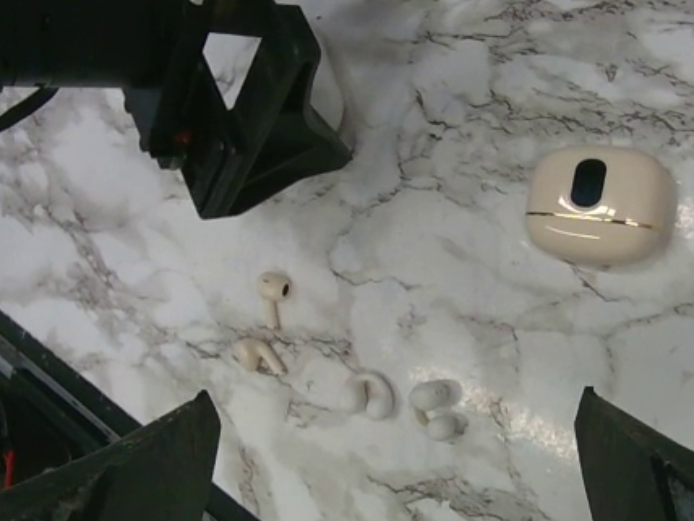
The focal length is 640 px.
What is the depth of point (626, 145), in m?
0.257
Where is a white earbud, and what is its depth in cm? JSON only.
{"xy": [368, 391], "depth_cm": 32.1}
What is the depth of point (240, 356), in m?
0.352
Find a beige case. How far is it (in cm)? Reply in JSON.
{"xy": [620, 229], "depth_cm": 23.6}
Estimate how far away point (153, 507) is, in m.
0.112
